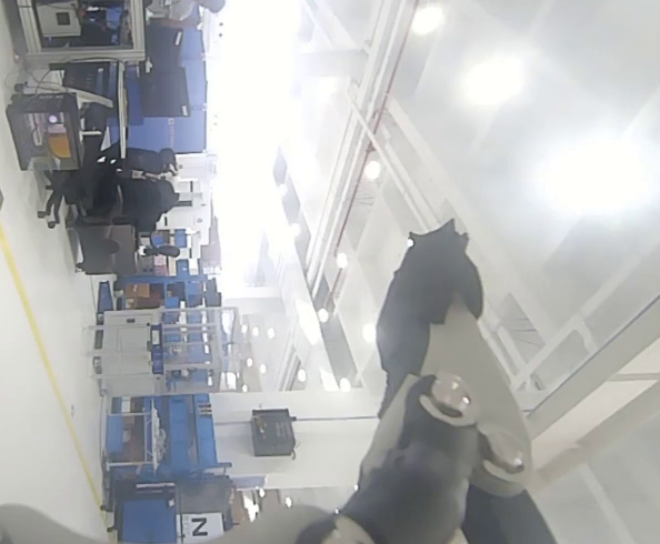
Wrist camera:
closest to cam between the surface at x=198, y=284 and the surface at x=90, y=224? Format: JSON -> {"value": "surface at x=90, y=224"}
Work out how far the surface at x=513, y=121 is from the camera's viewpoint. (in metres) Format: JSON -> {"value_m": 4.74}
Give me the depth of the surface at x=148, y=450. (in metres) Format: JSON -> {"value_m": 5.72}
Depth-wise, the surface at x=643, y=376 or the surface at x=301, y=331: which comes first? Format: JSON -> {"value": "surface at x=643, y=376"}
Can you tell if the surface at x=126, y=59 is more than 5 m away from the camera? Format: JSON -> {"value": false}
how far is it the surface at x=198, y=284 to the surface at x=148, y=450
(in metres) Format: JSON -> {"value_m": 2.05}
